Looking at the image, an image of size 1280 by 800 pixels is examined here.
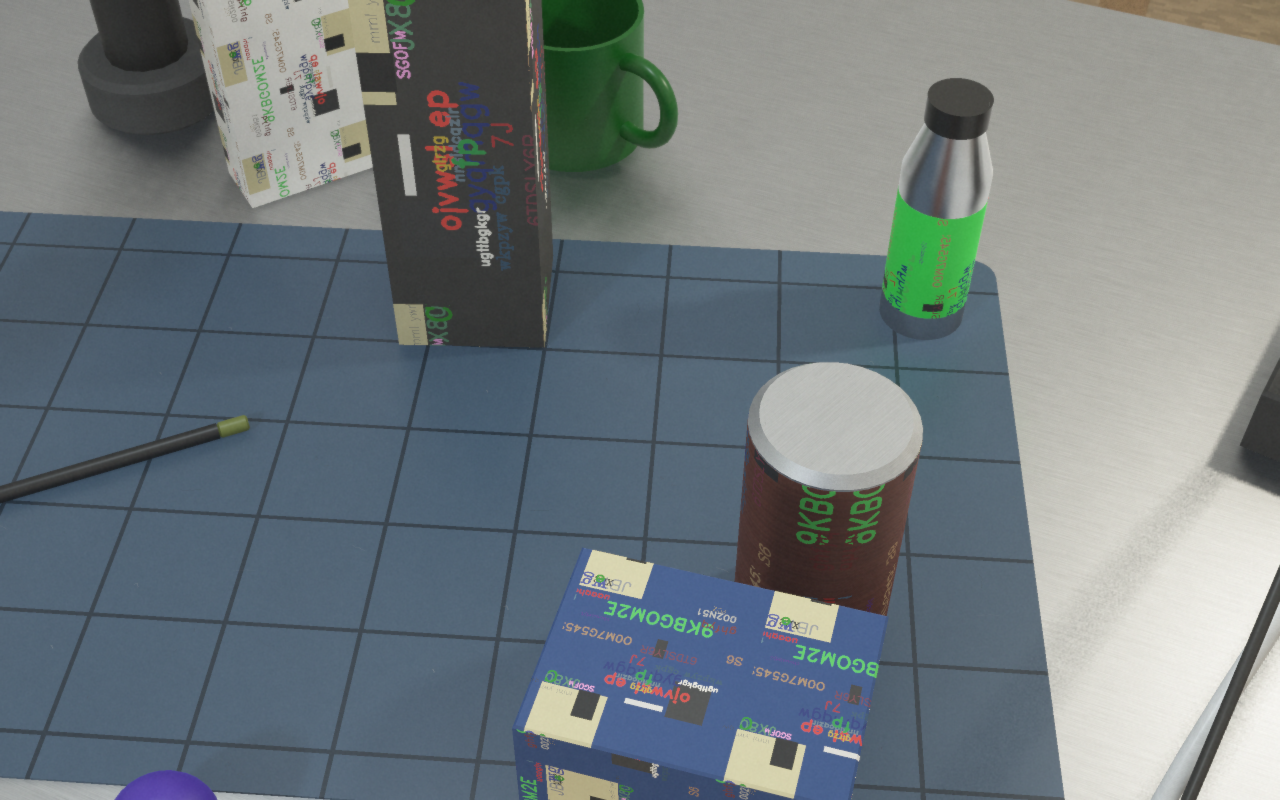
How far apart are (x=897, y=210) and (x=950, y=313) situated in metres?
0.064

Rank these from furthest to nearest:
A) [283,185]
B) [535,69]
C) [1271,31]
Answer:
[1271,31]
[283,185]
[535,69]

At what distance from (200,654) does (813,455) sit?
0.277 metres

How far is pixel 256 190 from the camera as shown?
33.55 inches

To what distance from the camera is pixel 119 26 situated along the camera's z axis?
86.8 cm

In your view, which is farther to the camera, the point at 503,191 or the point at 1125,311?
the point at 1125,311

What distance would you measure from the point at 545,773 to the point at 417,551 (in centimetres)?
26.1

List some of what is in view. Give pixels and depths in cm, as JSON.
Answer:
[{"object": "bottle", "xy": [939, 213], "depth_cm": 72.9}, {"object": "can", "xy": [827, 485], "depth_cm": 56.4}]

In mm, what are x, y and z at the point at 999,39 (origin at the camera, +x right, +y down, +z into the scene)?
(227, -228, 979)

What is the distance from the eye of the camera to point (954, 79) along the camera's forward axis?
0.716 metres

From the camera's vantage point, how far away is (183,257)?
0.829 meters

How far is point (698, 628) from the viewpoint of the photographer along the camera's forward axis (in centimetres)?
45.5

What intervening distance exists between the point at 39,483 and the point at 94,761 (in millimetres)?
151

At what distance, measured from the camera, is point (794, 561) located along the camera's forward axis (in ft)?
1.967

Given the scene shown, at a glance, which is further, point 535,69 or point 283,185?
point 283,185

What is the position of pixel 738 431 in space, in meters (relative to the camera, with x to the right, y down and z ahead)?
(0.047, 0.015, 0.744)

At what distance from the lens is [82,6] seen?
0.999 meters

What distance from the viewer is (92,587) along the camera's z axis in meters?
0.678
